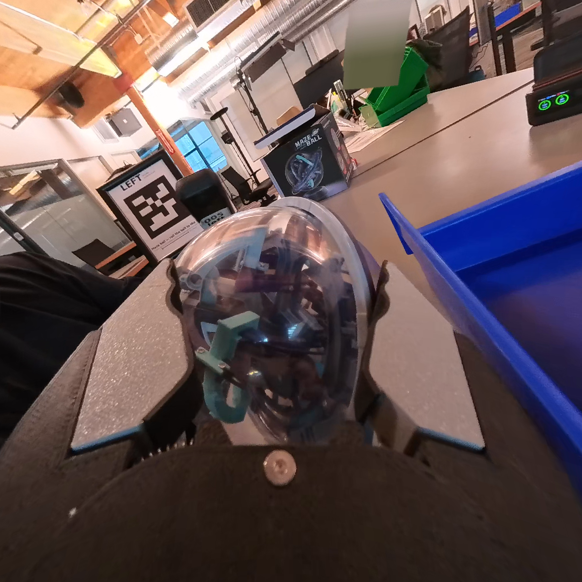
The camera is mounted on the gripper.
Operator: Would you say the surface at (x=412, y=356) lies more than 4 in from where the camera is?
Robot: No
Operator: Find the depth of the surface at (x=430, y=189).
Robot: 17.1 in
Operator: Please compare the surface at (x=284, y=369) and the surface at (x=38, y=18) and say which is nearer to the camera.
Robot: The surface at (x=284, y=369)
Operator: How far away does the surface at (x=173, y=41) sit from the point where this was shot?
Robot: 142.8 in
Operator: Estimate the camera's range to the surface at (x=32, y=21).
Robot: 113.6 in
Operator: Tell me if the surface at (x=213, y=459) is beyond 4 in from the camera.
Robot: No
